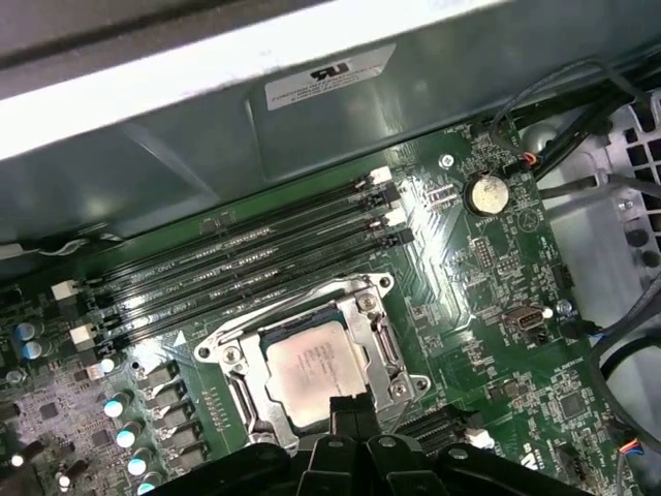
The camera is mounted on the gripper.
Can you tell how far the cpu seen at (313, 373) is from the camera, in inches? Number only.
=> 7.7
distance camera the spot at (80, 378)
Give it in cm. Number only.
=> 18.9
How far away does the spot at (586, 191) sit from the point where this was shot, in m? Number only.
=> 0.239
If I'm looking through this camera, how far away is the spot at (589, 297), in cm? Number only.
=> 23.7
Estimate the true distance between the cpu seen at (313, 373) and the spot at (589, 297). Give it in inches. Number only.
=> 6.6
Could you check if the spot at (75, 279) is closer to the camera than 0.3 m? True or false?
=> true
